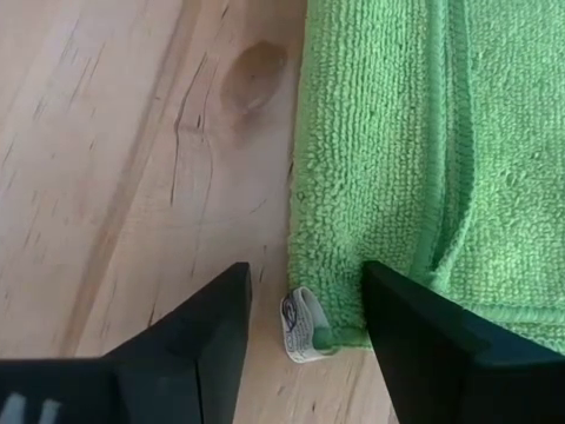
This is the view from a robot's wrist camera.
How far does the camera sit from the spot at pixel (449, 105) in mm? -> 120 mm.
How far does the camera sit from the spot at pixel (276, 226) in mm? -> 110 mm.
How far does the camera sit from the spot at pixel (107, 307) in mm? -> 100 mm.
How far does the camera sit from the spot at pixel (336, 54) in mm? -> 114 mm.
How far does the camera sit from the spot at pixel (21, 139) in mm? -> 106 mm.
